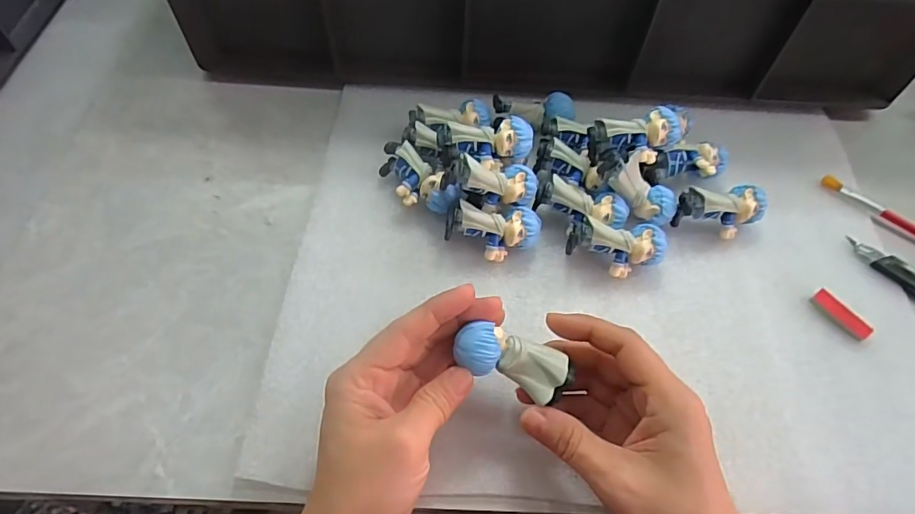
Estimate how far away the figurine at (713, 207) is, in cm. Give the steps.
Endpoints: (676, 211), (765, 211)
Physical size: about 6.2 cm
Size in the image = 765 - 676 = 89 px
Focal length: about 510 px
Depth = focal length * physical size / size in the image = 510 * 6.2 / 89 = 35.5 cm
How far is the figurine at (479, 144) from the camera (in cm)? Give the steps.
Endpoints: (437, 146), (533, 138)
Physical size: about 6.5 cm
Size in the image = sqrt((533 - 437)^2 + (146 - 138)^2) = 96 px
Depth = focal length * physical size / size in the image = 510 * 6.5 / 96 = 34.5 cm
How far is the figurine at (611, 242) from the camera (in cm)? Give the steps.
Endpoints: (566, 241), (664, 253)
Physical size: about 6.5 cm
Size in the image = sqrt((664 - 566)^2 + (253 - 241)^2) = 99 px
Depth = focal length * physical size / size in the image = 510 * 6.5 / 99 = 33.5 cm
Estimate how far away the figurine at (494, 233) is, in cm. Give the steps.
Endpoints: (444, 226), (536, 237)
Physical size: about 6.1 cm
Size in the image = sqrt((536 - 444)^2 + (237 - 226)^2) = 93 px
Depth = focal length * physical size / size in the image = 510 * 6.1 / 93 = 33.5 cm
